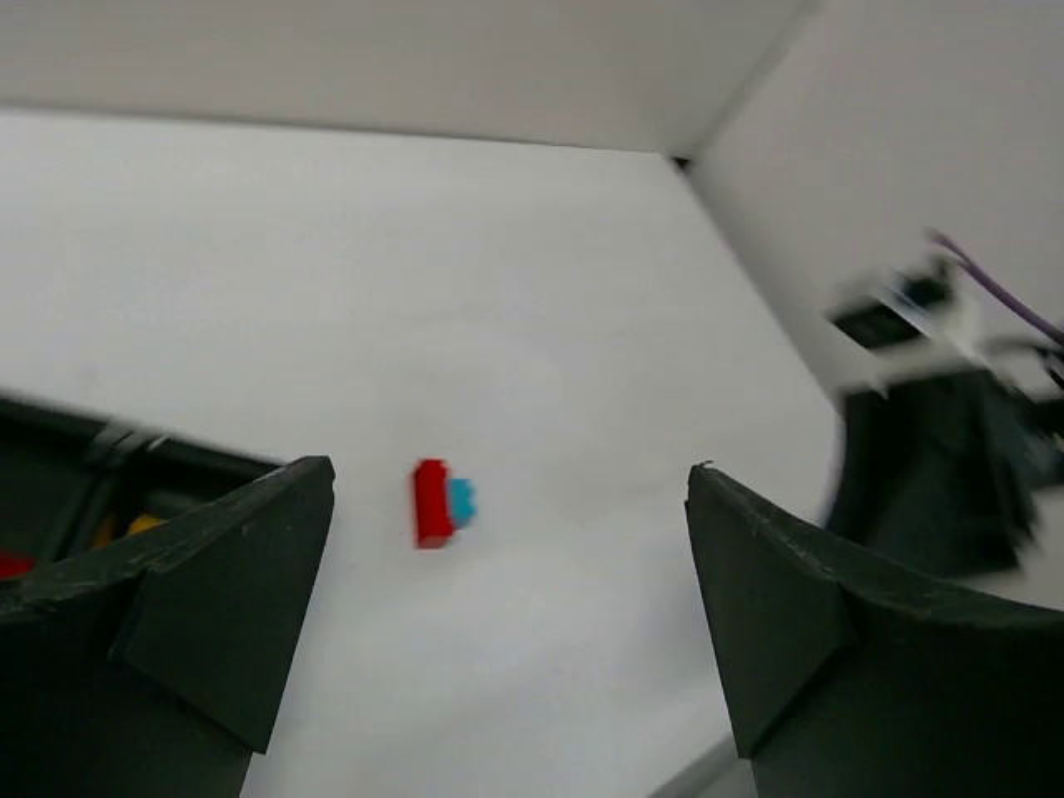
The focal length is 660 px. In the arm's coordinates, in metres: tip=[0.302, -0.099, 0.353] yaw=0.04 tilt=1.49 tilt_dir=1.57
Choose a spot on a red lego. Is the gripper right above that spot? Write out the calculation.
Red lego: pixel (434, 527)
Spot straight below the gripper: (275, 705)
Offset right in the picture: about 0.083 m
Offset up in the picture: about 0.126 m
Picture right, in the arm's axes = (cos(yaw), sin(yaw)) = (cos(0.04), sin(0.04)) = (0.999, 0.040)
Picture up, in the arm's axes = (-sin(yaw), cos(yaw)) = (-0.040, 0.999)
Move = offset right * picture right + offset up * picture up = 0.083 * (0.999, 0.040) + 0.126 * (-0.040, 0.999) = (0.078, 0.129) m
Goal = tip + move = (0.302, -0.099) + (0.078, 0.129) = (0.380, 0.030) m
Distance to move = sqrt(0.078^2 + 0.129^2) = 0.151 m
Lined up (within 0.02 m)? 0.151 >= 0.02, so no
